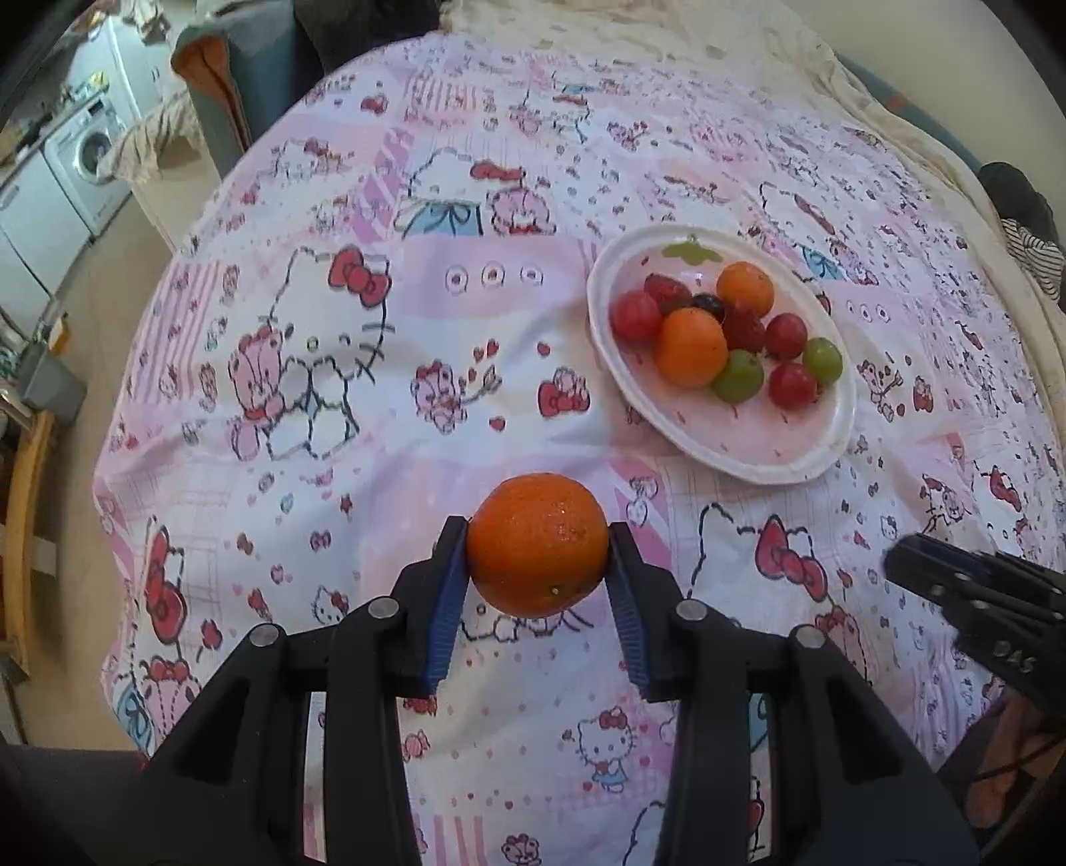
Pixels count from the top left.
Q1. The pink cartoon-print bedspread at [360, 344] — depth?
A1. ~20.5cm

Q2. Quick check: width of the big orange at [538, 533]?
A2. ~3.8cm

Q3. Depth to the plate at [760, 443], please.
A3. ~22.0cm

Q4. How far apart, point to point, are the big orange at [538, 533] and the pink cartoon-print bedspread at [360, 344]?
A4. ~15.9cm

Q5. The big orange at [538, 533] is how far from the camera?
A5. ~9.9cm

